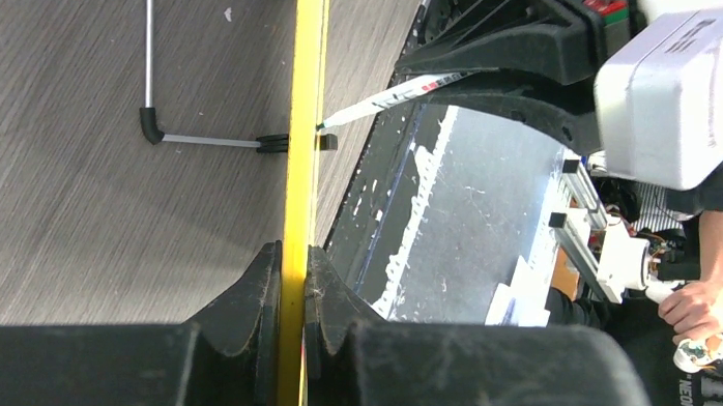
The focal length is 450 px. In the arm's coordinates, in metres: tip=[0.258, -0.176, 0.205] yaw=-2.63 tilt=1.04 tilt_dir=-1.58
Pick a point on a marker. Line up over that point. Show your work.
Marker: pixel (423, 84)
Where the gripper would land: (104, 221)
Error right in the picture: about 0.127 m
Error up in the picture: about 0.080 m
Picture right, in the arm's axes = (cos(yaw), sin(yaw)) = (cos(-2.63), sin(-2.63)) = (-0.872, -0.490)
Picture up, in the arm's axes = (-sin(yaw), cos(yaw)) = (0.490, -0.872)
Move = error right * picture right + error up * picture up = 0.127 * (-0.872, -0.490) + 0.080 * (0.490, -0.872) = (-0.072, -0.132) m
Goal = tip + move = (0.258, -0.176) + (-0.072, -0.132) = (0.186, -0.308) m
Distance to move = sqrt((-0.072)^2 + (-0.132)^2) = 0.150 m
Lined up before moving (within 0.02 m)? 0.150 >= 0.02, so no
